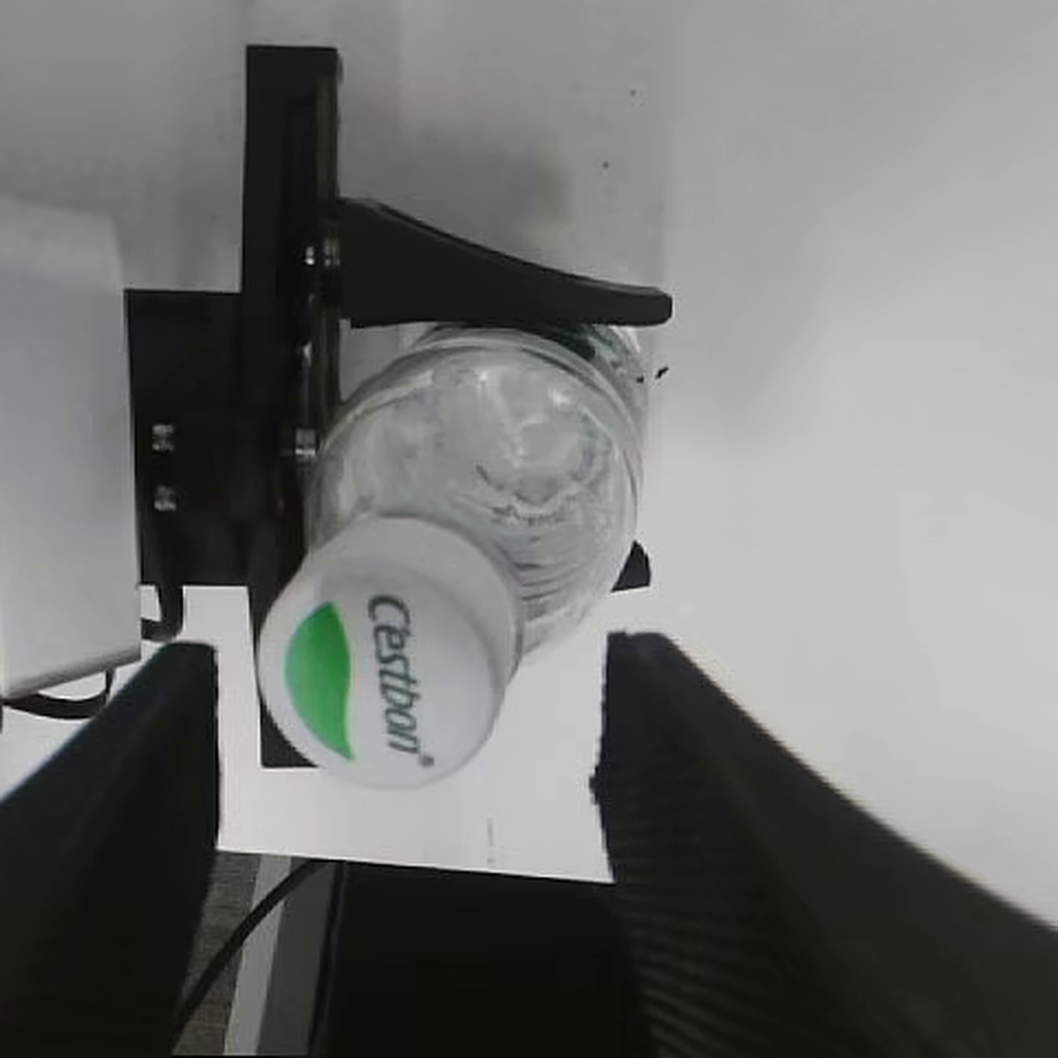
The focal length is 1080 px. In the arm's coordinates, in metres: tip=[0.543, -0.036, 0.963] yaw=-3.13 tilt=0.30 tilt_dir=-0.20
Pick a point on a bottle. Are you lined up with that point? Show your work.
Bottle: at (477, 474)
Going straight down, the gripper lands at: (432, 674)
Gap right in the image ≈ -0.007 m (measured in the arm's xy plane; from this camera angle, the point appears right of the landing spot)
Gap up in the image ≈ 0.004 m
Image right, in the arm's axes = (cos(yaw), sin(yaw)) = (cos(-3.13), sin(-3.13)) = (-1.000, -0.012)
Image up, in the arm's axes = (-sin(yaw), cos(yaw)) = (0.012, -1.000)
Move = gap right × image right + gap up × image up = -0.007 × (-1.000, -0.012) + 0.004 × (0.012, -1.000) = (0.007, -0.004) m
New position = tip + move = (0.543, -0.036) + (0.007, -0.004) = (0.550, -0.040) m
Length of the move = √(0.007² + (-0.004)²) = 0.008 m
Lined up (within 0.02 m)? 0.008 < 0.02, so yes
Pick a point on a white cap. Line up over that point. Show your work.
White cap: at (389, 640)
Going straight down, the gripper lands at: (432, 674)
Gap right in the image ≈ -0.005 m
Gap up in the image ≈ 0.004 m
Image right, in the arm's axes = (cos(yaw), sin(yaw)) = (cos(-3.13), sin(-3.13)) = (-1.000, -0.012)
Image up, in the arm's axes = (-sin(yaw), cos(yaw)) = (0.012, -1.000)
Move = gap right × image right + gap up × image up = -0.005 × (-1.000, -0.012) + 0.004 × (0.012, -1.000) = (0.005, -0.004) m
New position = tip + move = (0.543, -0.036) + (0.005, -0.004) = (0.548, -0.040) m
Length of the move = √(0.005² + (-0.004)²) = 0.006 m
Lined up to begin with (within 0.02 m)? 0.006 < 0.02, so yes
